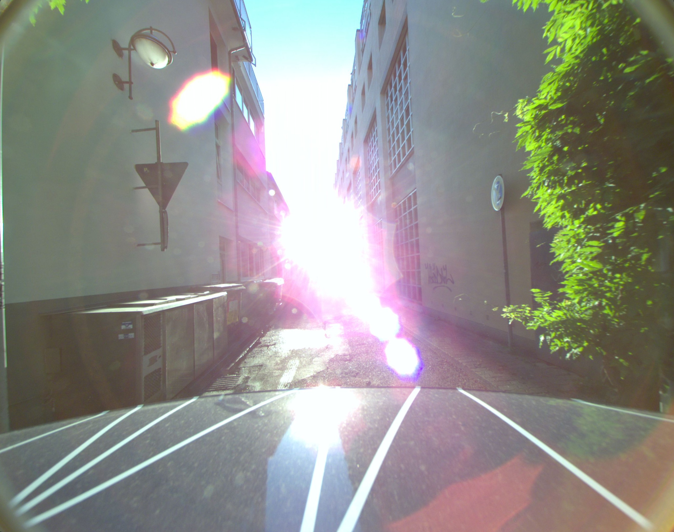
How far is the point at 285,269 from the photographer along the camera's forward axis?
17901mm

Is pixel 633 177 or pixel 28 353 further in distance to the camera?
pixel 28 353

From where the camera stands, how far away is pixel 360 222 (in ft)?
67.4

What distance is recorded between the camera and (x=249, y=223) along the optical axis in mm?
9774

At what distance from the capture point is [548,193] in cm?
193

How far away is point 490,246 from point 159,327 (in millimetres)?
5569

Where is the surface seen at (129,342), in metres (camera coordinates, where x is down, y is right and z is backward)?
(0.76, -2.14, -2.44)

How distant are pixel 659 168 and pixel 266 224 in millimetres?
12661

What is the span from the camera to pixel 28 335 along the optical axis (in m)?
2.35

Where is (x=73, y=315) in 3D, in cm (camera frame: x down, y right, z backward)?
(55, -311, -279)

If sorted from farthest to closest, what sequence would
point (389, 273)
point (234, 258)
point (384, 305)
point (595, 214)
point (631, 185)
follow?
point (389, 273) → point (384, 305) → point (234, 258) → point (595, 214) → point (631, 185)

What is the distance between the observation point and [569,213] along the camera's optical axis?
1744mm

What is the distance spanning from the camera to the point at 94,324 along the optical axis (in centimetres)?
283

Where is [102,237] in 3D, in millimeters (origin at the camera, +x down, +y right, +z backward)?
(-419, -3188, -3202)

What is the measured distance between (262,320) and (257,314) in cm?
28

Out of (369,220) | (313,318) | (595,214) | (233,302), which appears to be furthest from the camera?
(369,220)

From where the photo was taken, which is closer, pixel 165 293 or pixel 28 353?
pixel 28 353

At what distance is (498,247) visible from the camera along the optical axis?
173 inches

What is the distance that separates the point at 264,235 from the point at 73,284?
9.65 m

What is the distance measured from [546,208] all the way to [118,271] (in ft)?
17.0

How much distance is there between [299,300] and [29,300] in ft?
42.6

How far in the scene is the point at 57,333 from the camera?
2368 millimetres

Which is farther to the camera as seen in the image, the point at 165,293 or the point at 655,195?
the point at 165,293
